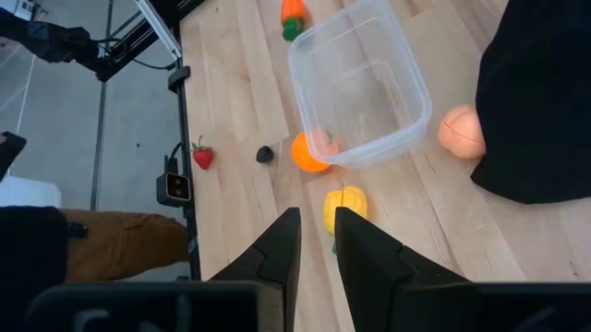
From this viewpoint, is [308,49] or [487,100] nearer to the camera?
[487,100]

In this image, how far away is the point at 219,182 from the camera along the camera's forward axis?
47.8 centimetres

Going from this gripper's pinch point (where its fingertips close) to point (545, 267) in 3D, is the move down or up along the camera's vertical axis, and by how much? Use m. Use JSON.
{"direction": "down", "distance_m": 0.067}

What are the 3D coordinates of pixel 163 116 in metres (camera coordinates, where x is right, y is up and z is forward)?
(-0.936, 0.375, 2.140)

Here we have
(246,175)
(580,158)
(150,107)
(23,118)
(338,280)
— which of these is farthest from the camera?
(23,118)

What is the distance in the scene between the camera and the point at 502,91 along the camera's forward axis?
25.1 centimetres

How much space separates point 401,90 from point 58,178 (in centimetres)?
321.8

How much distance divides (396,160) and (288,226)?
0.288 m

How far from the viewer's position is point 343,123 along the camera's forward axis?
394 millimetres

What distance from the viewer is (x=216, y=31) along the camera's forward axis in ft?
1.967

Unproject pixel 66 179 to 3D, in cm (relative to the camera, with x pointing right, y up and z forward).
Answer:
(-199.7, -9.4, 258.5)

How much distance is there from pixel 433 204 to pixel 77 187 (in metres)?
2.889

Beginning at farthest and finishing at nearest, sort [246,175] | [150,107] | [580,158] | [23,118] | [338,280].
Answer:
[23,118]
[150,107]
[246,175]
[338,280]
[580,158]

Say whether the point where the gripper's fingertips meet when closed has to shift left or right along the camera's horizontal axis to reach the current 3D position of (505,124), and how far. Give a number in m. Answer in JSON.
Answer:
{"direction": "right", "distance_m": 0.171}

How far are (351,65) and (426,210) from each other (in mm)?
218

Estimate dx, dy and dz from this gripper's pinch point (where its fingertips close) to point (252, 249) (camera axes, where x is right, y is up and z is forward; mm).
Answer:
(-20, -1, -38)

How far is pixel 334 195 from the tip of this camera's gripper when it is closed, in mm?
219

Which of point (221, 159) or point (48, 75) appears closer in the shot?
point (221, 159)

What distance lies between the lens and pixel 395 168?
13.52 inches

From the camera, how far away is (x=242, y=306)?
0.115 ft

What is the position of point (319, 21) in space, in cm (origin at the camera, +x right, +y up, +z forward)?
(4.0, 23.3, 47.0)

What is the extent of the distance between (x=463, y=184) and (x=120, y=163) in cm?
243.3

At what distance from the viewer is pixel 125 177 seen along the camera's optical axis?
84.68 inches

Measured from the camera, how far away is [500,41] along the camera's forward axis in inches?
10.73

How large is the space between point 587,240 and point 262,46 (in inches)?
19.19

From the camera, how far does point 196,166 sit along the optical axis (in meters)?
0.515

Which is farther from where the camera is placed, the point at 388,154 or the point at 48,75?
the point at 48,75
